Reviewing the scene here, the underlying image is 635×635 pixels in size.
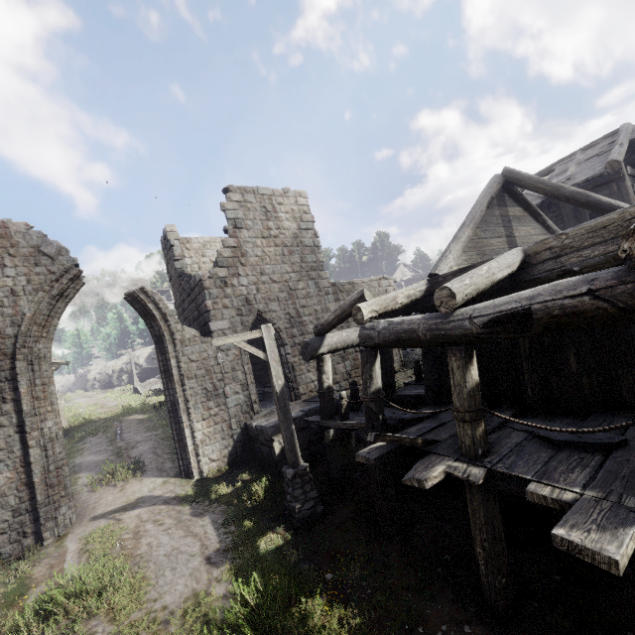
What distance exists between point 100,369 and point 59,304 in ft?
167

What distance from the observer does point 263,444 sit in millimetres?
10703

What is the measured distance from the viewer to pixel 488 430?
5484 millimetres

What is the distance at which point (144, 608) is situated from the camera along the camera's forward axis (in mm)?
5789

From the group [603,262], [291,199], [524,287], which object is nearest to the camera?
[603,262]

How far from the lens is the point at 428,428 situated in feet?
20.4

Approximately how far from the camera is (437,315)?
16.8 feet

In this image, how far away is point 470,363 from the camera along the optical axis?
4.70 metres

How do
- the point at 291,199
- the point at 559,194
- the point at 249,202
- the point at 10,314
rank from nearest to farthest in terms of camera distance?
the point at 10,314 → the point at 559,194 → the point at 249,202 → the point at 291,199

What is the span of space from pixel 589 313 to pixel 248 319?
11129 millimetres

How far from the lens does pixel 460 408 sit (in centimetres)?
479

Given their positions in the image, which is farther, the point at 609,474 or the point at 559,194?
the point at 559,194

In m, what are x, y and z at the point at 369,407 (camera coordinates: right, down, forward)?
(1.10, 1.89, 6.69)

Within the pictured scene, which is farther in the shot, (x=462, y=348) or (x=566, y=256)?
(x=566, y=256)

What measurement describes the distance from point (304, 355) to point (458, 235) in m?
5.46

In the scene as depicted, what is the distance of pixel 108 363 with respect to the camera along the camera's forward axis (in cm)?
5138

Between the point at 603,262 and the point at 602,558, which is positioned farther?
the point at 603,262

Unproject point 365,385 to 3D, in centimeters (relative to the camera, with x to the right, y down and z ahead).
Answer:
(102, 144, 673)

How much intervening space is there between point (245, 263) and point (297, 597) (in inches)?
433

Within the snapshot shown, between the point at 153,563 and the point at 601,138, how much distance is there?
27600 millimetres

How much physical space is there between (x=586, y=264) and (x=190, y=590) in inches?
353

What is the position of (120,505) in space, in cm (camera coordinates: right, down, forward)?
(-606, 579, 977)

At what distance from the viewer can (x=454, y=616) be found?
4.75m
